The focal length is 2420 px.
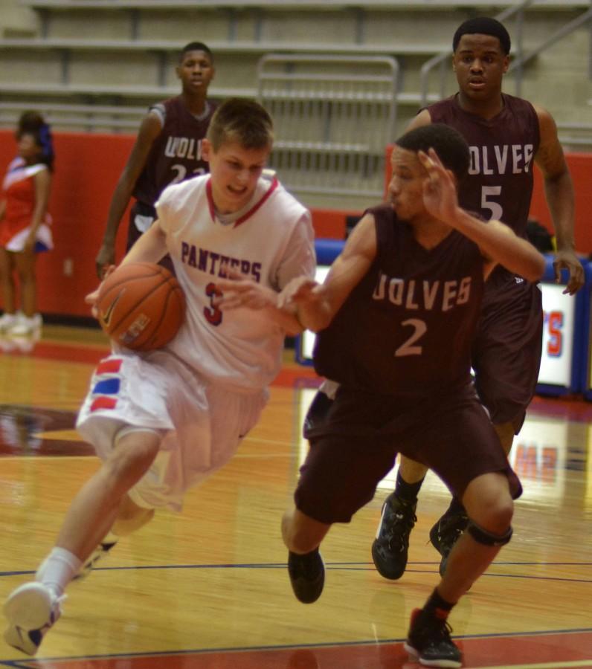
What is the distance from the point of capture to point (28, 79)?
30.1 meters

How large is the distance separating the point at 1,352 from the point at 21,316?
12.1 ft

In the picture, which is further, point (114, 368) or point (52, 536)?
point (52, 536)

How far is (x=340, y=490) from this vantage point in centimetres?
688

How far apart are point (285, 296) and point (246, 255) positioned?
25.5 inches

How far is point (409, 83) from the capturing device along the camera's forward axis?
24880 mm

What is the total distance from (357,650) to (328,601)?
3.25 feet

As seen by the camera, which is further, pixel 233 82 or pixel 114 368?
pixel 233 82

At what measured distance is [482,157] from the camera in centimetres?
876

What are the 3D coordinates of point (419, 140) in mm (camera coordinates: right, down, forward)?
(346, -542, 6767)

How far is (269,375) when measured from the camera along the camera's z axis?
23.7ft

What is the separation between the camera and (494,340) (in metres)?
8.53

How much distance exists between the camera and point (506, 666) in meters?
6.50

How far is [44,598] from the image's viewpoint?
5.87 meters

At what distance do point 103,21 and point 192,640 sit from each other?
924 inches

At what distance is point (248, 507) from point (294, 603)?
272 cm

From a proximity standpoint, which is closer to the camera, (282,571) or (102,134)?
(282,571)

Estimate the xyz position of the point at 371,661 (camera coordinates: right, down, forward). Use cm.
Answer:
(20, 88, 653)

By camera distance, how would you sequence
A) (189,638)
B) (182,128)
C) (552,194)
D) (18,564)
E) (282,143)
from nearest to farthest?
(189,638) → (18,564) → (552,194) → (182,128) → (282,143)

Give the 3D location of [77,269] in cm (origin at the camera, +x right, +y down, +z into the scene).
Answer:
(-227, -68, 2516)

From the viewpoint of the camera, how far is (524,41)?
2390 centimetres

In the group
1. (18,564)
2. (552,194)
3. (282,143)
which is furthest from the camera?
(282,143)

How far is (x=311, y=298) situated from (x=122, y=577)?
1805 mm
